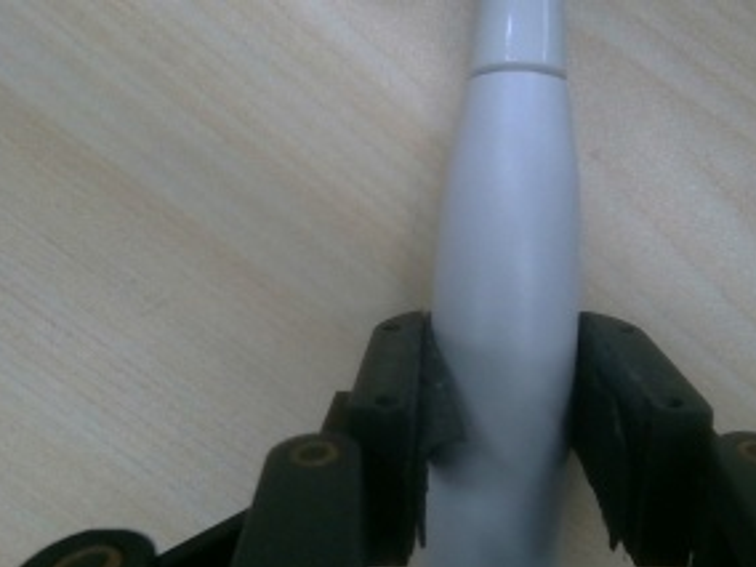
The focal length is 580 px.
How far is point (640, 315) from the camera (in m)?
0.115
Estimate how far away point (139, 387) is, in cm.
12.0
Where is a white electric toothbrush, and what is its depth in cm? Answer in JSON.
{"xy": [507, 267], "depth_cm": 8.1}
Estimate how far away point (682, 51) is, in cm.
10.8
